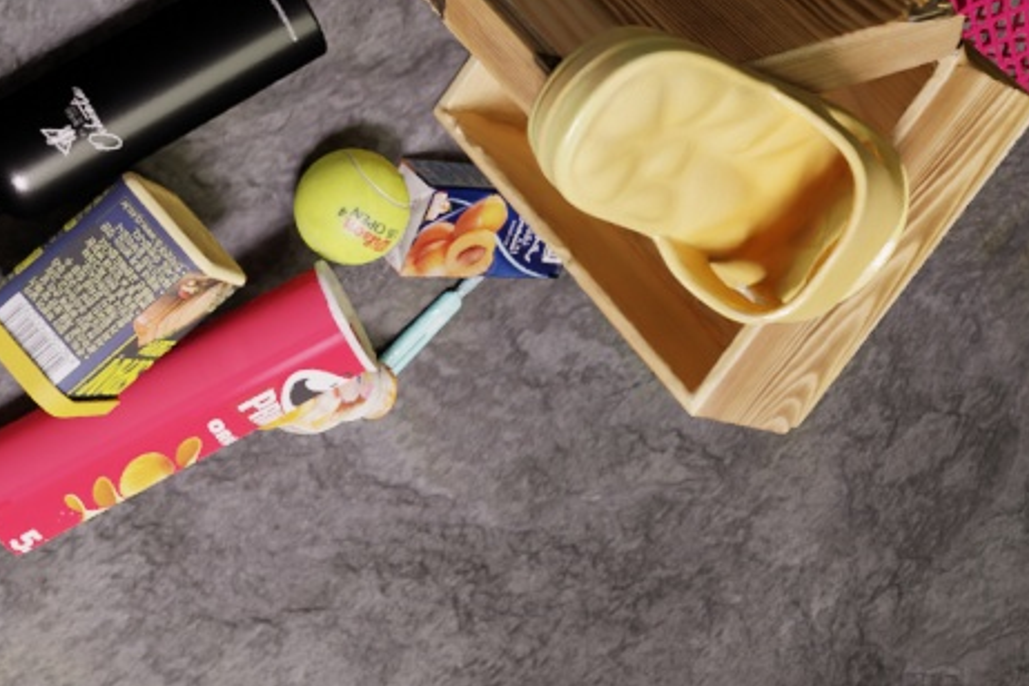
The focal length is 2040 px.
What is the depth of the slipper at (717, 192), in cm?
88.5
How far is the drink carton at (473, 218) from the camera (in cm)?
124.6
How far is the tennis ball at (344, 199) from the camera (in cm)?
115.9
